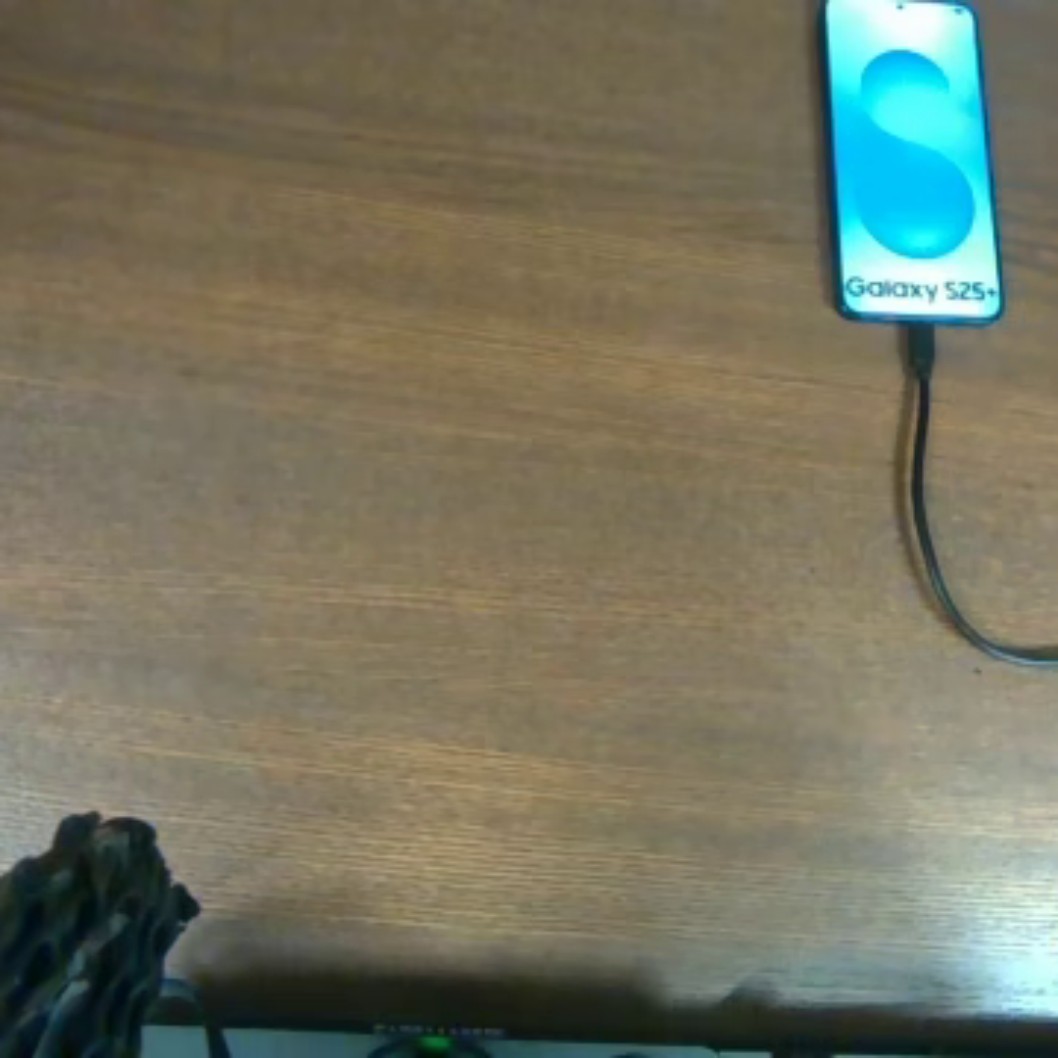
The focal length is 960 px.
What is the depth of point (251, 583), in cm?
36.2
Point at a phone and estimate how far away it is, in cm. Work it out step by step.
Pixel: (909, 130)
Edge pixels: (829, 167), (990, 158)
Size in the image = sqrt((990 - 829)^2 + (167 - 158)^2) = 161 px
Actual size: about 7.6 cm
Distance = focal length * actual size / size in the image = 960 * 7.6 / 161 = 45.3 cm
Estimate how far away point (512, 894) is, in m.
0.356
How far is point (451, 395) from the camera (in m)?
0.386
